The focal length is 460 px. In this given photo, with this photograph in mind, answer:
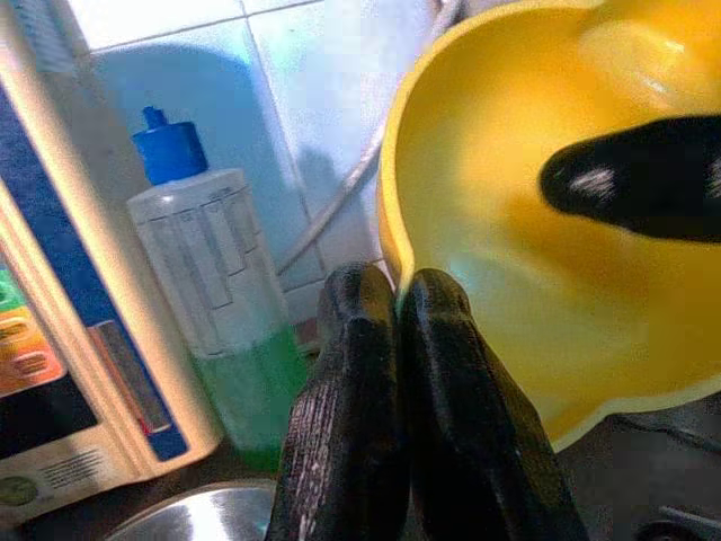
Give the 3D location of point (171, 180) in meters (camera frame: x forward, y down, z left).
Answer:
(0.231, -0.045, 0.099)

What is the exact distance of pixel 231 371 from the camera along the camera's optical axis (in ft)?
0.83

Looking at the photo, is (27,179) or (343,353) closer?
(343,353)

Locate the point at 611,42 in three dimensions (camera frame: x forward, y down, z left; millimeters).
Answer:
(145, -73, -78)

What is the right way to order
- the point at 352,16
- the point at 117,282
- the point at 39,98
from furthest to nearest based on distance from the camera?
the point at 352,16 → the point at 117,282 → the point at 39,98

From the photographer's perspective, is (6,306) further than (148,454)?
No

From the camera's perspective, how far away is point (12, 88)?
19.1cm

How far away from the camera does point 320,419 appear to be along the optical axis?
0.203 ft

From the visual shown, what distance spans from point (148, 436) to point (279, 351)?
0.285ft

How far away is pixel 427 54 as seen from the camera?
117 mm

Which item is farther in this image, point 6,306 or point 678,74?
point 6,306

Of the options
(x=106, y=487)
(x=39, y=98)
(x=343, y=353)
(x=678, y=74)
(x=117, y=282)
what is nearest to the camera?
(x=343, y=353)

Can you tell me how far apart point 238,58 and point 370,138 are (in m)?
0.13

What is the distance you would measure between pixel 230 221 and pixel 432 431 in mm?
194

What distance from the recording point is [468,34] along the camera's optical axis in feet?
0.39

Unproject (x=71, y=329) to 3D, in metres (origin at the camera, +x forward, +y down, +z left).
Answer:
(0.226, 0.030, 0.147)

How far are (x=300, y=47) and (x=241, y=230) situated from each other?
9.10 inches

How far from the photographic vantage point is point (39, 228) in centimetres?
20.8

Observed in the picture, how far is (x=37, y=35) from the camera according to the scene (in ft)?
0.66

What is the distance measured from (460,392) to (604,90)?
13.6 cm

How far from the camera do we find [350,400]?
6.3 centimetres

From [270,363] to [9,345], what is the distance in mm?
127

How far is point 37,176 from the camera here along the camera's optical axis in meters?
0.20
